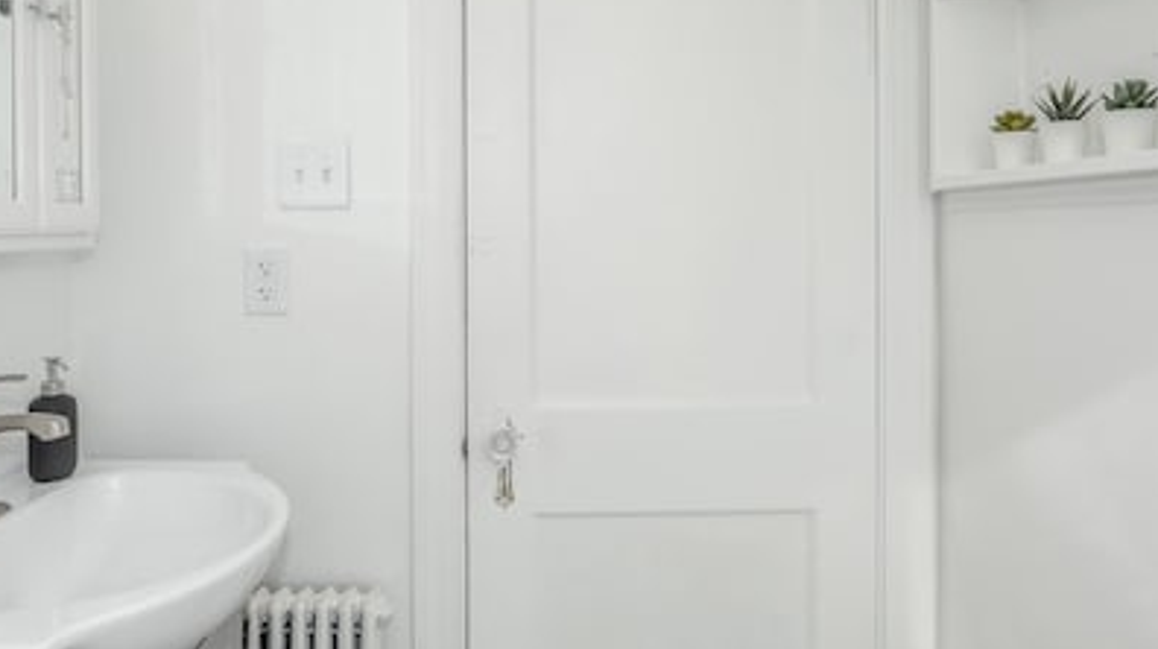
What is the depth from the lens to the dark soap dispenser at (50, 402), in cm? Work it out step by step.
Edge pixels: (52, 356), (52, 482)
True size parallel to the image plane ≈ 19.3 cm
Size in pixels = 482 - 356 = 126 px
Focal length ≈ 890 px
Depth = focal length · true size / size in pixels = 890 · 19.3 / 126 = 136.3 cm
